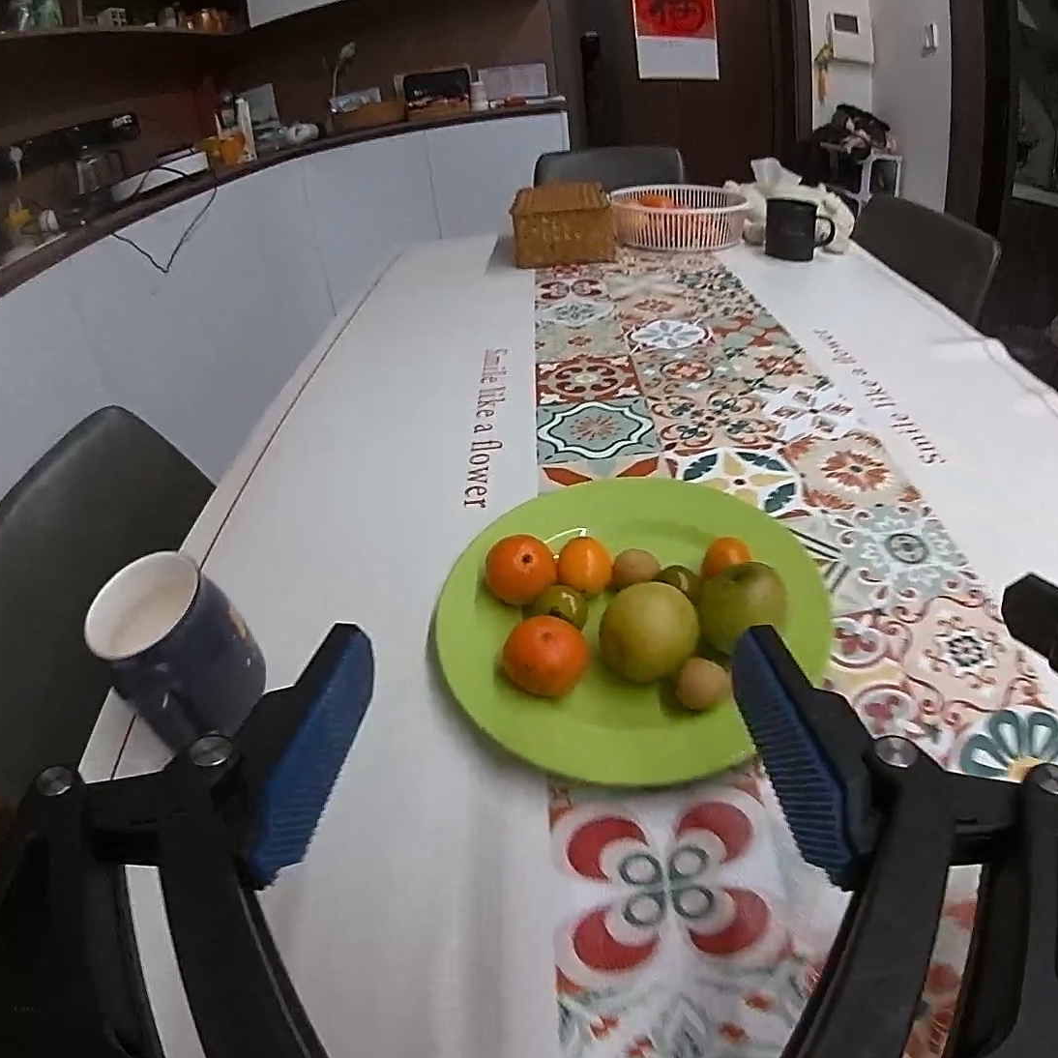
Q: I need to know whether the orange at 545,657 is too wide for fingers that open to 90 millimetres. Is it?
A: no
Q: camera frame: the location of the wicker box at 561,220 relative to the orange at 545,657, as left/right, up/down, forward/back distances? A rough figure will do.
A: right by 17 millimetres, up by 484 millimetres and forward by 581 millimetres
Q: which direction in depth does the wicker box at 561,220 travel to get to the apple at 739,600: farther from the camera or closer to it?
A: closer
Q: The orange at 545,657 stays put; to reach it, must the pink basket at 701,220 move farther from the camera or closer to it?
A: closer
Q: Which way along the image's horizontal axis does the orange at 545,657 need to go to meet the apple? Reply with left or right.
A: right
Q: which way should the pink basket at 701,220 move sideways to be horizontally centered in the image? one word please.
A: left
